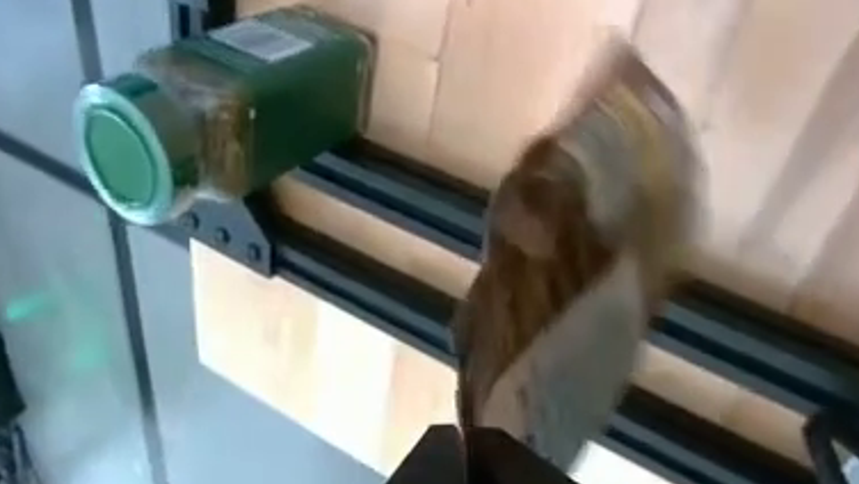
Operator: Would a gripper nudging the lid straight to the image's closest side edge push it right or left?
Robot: left
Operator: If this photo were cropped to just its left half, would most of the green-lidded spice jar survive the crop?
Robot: yes
